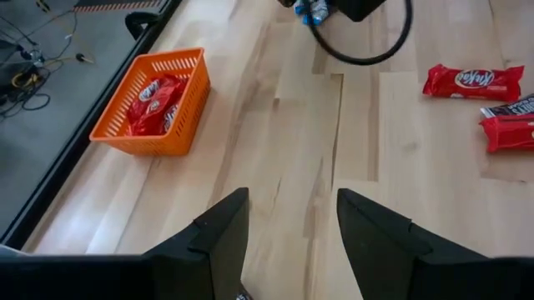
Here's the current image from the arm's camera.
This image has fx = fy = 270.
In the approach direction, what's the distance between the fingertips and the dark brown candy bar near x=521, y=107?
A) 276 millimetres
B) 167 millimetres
B)
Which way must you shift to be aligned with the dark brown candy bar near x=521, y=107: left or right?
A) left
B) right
B)
